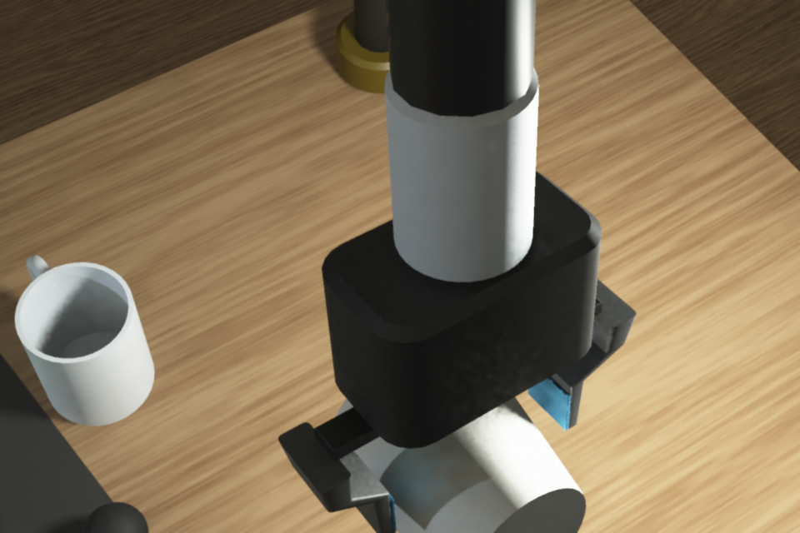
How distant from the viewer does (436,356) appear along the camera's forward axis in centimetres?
38.7

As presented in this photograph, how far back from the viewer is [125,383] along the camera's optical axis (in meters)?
0.80

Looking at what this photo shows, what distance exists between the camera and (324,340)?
866 millimetres

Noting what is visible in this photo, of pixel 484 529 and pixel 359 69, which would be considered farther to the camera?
pixel 359 69

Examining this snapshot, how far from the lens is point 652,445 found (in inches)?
32.56

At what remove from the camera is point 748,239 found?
3.012 feet

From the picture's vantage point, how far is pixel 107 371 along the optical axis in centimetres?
77.7

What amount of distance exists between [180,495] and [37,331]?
141 millimetres

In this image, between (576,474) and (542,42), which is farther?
(542,42)

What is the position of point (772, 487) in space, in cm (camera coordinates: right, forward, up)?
(24.1, 81.3, -14.3)

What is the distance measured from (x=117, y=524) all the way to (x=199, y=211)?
0.859 ft

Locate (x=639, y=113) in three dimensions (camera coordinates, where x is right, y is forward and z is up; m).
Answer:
(0.187, 0.981, 0.120)

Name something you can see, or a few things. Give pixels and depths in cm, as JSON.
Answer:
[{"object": "mug", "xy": [80, 328], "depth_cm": 85.2}]

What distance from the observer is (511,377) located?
1.376ft

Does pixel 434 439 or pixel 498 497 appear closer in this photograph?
pixel 434 439

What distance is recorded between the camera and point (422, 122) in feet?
1.14

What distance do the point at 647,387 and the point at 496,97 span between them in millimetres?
542

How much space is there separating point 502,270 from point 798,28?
2.02 meters
